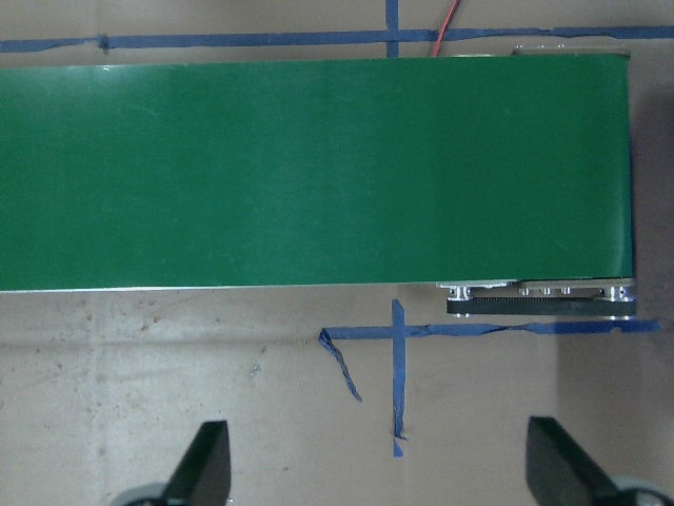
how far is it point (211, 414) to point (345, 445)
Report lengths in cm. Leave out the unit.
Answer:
11.4
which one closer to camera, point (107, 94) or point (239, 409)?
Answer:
point (107, 94)
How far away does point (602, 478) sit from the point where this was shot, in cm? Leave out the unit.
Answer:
11.1
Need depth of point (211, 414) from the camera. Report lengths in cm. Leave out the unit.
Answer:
40.2
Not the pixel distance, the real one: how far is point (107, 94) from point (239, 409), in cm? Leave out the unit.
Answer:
25.7
